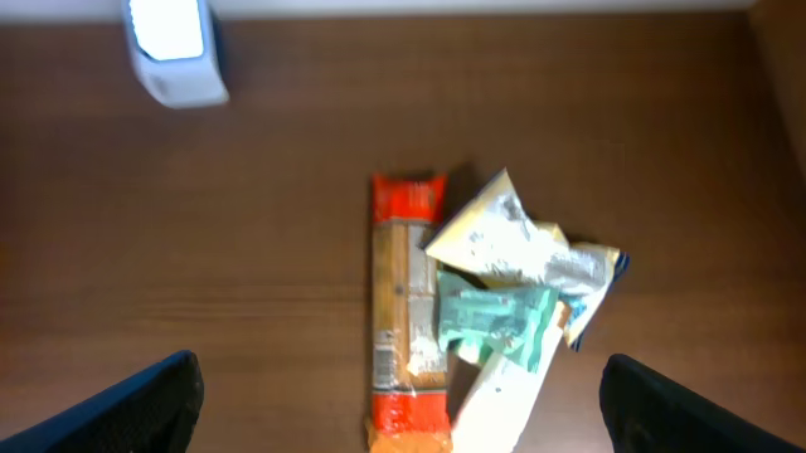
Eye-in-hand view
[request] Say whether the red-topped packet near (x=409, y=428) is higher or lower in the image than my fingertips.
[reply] lower
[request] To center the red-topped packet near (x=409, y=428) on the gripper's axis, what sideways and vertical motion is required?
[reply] right by 0.4 in and down by 11.3 in
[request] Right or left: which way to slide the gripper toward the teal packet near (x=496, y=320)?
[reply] right
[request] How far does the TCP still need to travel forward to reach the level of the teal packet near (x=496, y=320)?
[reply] 10.0 in
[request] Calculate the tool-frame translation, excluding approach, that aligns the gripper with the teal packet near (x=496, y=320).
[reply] right by 3.7 in and down by 7.1 in
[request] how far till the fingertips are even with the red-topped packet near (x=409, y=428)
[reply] 8.6 in
